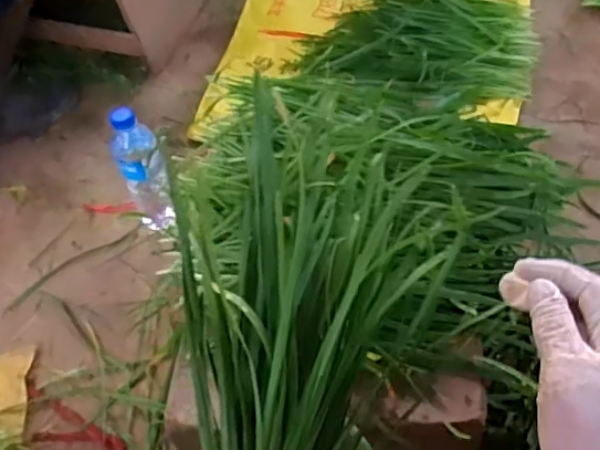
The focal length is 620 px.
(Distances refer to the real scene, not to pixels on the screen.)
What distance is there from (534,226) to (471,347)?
157 millimetres

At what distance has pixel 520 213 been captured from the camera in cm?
62.1

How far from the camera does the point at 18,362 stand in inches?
34.26

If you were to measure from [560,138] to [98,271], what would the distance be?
2.522 ft

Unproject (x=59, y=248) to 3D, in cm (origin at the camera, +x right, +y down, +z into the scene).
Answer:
(-37.1, 3.6, 100.3)

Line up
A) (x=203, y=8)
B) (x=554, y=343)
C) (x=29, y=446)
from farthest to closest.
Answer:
(x=203, y=8) → (x=29, y=446) → (x=554, y=343)

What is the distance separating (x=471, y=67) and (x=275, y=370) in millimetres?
857

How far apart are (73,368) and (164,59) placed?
64.5cm

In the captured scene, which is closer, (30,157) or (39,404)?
(39,404)

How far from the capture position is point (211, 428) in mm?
361

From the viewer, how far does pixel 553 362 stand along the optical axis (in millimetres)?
292

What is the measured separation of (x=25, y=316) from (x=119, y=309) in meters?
0.141

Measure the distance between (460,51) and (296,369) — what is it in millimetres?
841

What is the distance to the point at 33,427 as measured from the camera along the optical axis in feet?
2.645

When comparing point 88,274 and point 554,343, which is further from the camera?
point 88,274

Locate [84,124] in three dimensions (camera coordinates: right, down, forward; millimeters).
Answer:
(-385, -182, 1157)

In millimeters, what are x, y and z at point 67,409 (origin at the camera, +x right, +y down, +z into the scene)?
(-291, 233, 816)

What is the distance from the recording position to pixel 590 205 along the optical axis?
0.920 meters

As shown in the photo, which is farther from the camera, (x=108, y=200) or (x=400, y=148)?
(x=108, y=200)

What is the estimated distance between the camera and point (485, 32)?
1.054m

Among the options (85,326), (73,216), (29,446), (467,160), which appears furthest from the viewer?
(73,216)

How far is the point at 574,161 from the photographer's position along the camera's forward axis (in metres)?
0.969

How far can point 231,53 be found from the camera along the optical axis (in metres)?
1.245
